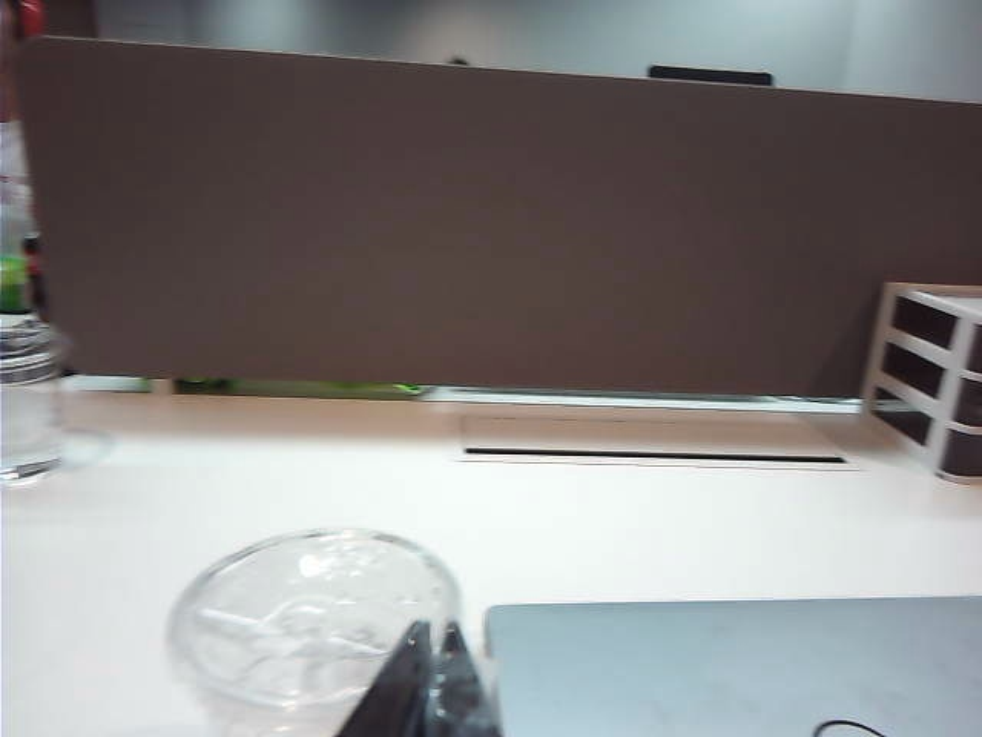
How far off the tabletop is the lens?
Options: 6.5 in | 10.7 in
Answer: 10.7 in
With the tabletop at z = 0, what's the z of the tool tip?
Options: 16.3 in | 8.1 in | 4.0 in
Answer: 8.1 in
